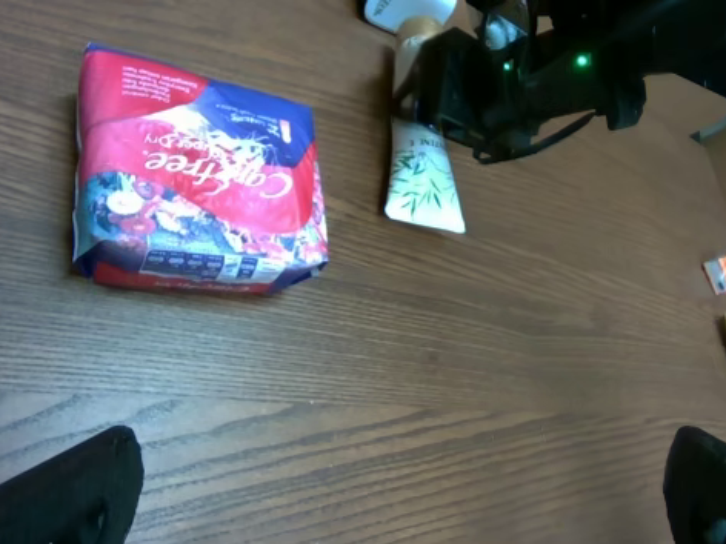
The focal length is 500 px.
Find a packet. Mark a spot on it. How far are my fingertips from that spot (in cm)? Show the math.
Where the fingertips would meet: at (389, 454), depth: about 9.5 cm
Packet: at (200, 177), depth: about 26.1 cm
Forward = object depth - fingertip depth = 26.1 - 9.5 = 16.6 cm
Right of the fingertips: about -10.1 cm
Down from the fingertips: about -8.6 cm
Straight-line distance = sqrt(forward^2 + right^2 + down^2) = sqrt(16.6^2 + (-10.1)^2 + (-8.6)^2) = 21.2 cm
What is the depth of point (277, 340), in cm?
32.0
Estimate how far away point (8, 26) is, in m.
0.288
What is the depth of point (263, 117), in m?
0.297
